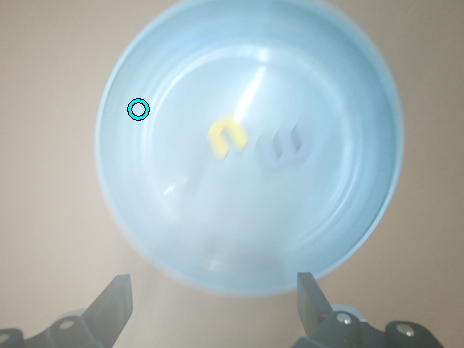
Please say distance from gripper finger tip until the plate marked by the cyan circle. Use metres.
0.123

